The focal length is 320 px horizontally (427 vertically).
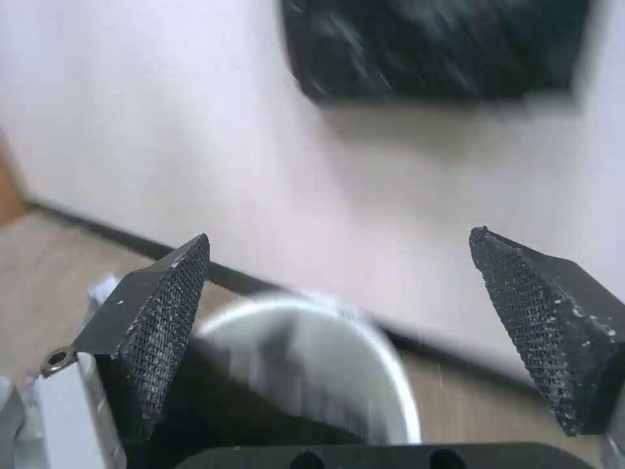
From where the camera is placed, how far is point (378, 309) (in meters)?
0.650

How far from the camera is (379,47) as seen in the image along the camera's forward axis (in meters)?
0.388

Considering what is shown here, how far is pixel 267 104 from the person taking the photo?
58.5cm

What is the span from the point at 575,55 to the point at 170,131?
723 mm

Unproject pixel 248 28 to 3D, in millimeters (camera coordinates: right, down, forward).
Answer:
(-110, -268, 544)

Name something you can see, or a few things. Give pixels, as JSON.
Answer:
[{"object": "bin", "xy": [364, 352]}]

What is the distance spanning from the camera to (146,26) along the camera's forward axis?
0.643 m

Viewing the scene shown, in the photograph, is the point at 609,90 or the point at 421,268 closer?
the point at 609,90

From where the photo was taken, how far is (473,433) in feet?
1.679

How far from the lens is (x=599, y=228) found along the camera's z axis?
419 millimetres

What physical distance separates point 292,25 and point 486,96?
252mm

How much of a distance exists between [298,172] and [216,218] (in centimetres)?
26.8

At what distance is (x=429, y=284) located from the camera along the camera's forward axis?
57.1cm

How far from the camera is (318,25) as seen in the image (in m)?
0.411

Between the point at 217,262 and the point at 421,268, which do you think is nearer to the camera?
the point at 421,268

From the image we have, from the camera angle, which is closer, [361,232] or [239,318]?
[239,318]

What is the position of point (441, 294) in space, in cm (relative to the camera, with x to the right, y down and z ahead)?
(23.2, 8.0, 56.7)

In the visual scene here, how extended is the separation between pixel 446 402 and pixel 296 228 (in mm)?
374
